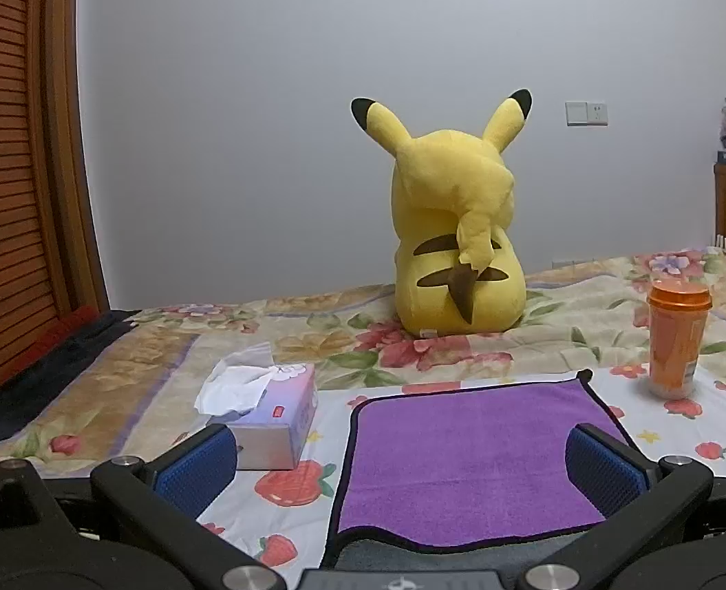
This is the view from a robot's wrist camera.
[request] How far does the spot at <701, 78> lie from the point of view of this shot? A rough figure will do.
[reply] 157 cm
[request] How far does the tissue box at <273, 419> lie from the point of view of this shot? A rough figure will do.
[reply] 48 cm
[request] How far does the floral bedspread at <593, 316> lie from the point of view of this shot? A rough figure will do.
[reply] 85 cm
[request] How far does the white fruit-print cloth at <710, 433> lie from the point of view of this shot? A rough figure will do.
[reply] 43 cm
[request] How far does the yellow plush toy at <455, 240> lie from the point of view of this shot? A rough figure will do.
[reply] 83 cm
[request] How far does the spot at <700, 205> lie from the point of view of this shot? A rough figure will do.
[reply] 171 cm
